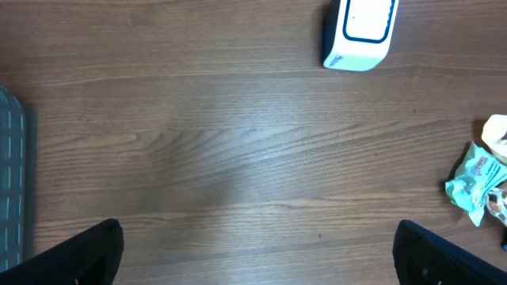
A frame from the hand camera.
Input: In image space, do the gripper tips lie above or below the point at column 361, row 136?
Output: Below.
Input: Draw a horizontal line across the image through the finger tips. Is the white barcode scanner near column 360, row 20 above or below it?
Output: Above.
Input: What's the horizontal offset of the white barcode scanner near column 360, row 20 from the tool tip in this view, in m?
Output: Right 0.154 meters.
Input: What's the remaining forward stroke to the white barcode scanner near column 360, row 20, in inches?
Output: 13.7 inches.
